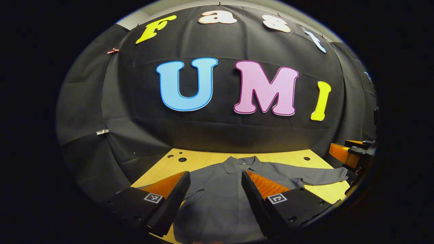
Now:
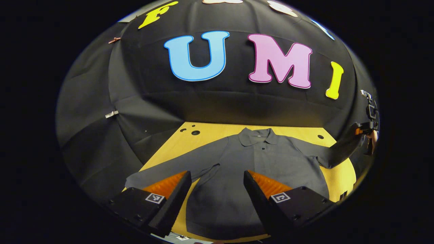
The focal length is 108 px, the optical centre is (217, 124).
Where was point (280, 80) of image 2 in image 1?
[264, 110]
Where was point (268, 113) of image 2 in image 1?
[252, 141]
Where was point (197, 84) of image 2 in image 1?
[184, 114]
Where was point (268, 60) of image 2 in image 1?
[253, 90]
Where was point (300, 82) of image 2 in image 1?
[284, 109]
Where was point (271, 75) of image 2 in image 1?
[256, 105]
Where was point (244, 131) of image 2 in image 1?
[229, 159]
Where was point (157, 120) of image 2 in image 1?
[146, 143]
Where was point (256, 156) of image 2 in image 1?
[240, 183]
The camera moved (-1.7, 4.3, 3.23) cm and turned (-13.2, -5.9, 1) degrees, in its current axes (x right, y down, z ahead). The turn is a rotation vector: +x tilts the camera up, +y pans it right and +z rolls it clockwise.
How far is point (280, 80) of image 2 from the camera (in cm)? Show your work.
Same point in image 1: (264, 110)
Lens distortion: too large to triangulate
Depth: about 43.2 cm
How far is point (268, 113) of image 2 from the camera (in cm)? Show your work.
Same point in image 1: (252, 141)
Lens distortion: too large to triangulate
Depth: about 58.5 cm
